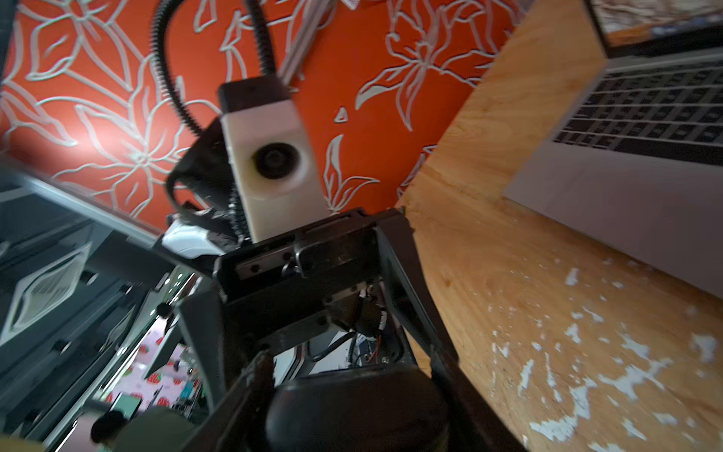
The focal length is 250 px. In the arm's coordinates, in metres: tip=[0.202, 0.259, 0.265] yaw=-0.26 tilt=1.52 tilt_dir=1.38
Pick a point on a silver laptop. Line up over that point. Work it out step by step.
Silver laptop: pixel (623, 174)
Where the gripper would land: below the picture
Error right in the picture ≈ 0.158 m
Error up in the picture ≈ 0.210 m
Picture right, in the arm's axes = (cos(yaw), sin(yaw)) = (cos(-0.26), sin(-0.26)) = (0.966, -0.257)
Picture up, in the arm's axes = (-sin(yaw), cos(yaw)) = (0.257, 0.966)
Move = error right × picture right + error up × picture up = 0.158 × (0.966, -0.257) + 0.210 × (0.257, 0.966) = (0.207, 0.162) m
Goal = tip + move = (0.202, 0.259) + (0.207, 0.162) = (0.409, 0.421) m
Length of the move = √(0.207² + 0.162²) = 0.263 m
Lined up before moving (within 0.02 m)? 0.263 ≥ 0.02, so no
